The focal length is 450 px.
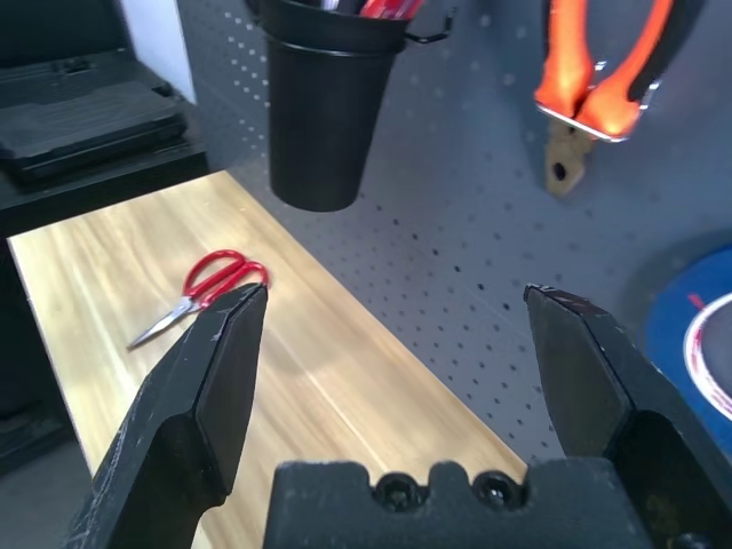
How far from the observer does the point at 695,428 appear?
0.236 ft

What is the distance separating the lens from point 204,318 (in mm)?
99

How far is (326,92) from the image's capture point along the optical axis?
0.792ft

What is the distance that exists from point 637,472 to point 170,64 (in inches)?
49.95

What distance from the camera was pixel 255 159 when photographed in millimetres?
580

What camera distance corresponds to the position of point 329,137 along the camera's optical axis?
0.26m

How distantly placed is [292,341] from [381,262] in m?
0.12

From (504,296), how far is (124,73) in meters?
1.25

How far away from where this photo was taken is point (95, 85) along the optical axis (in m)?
1.10

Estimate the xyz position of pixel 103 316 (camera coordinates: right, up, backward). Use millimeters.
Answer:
(-268, -47, -468)

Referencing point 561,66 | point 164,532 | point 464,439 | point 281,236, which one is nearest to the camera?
point 164,532

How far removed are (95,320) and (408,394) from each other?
328mm

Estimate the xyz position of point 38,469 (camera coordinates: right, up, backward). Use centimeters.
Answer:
(-66.7, -41.1, -92.5)

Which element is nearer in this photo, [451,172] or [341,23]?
[341,23]

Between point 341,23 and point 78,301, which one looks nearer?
point 341,23

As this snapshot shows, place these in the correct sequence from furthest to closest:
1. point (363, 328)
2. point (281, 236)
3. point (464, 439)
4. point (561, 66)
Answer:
point (281, 236) → point (363, 328) → point (464, 439) → point (561, 66)

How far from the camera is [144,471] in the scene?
6.8 centimetres

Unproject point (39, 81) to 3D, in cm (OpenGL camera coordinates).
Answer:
(-79.9, 47.3, -111.5)

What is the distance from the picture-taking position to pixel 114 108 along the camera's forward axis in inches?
36.86

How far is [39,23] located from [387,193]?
1.27 meters

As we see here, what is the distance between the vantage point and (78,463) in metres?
0.94

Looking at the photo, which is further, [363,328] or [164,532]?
[363,328]

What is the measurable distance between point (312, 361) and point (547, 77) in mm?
328
